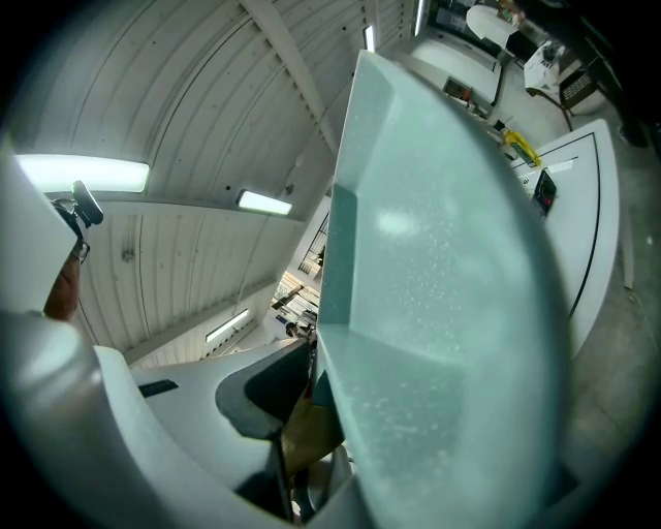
Give me the range from the camera to pixel x=281, y=154. Give it in m. Tell me briefly. Answer: About 2.08 metres.
Guess how far pixel x=199, y=276 is from the lens. Give it in m. Answer in a sentence. Answer: The camera is 1.90 metres from pixel x=199, y=276.
Checking: how far is pixel x=237, y=318 from my camera right now? Give it in m. Tell me briefly. Answer: Depth: 2.86 metres.
Seen from the camera, which is farther off, pixel x=274, y=330 or pixel x=242, y=129? Answer in a sentence. Answer: Pixel x=274, y=330 is farther.
So how far away from us is pixel x=242, y=153 in this picture? Give it in m. Tell me briefly. Answer: About 1.50 metres.
From the camera, how far is pixel x=216, y=240? Give it in m. Tell me briefly. Answer: Somewhere near 1.91 metres.
Measure the straight-line distance from pixel x=281, y=154 to pixel x=242, y=129. Give it in m. Tell me briefly. Answer: Approximately 0.86 metres.
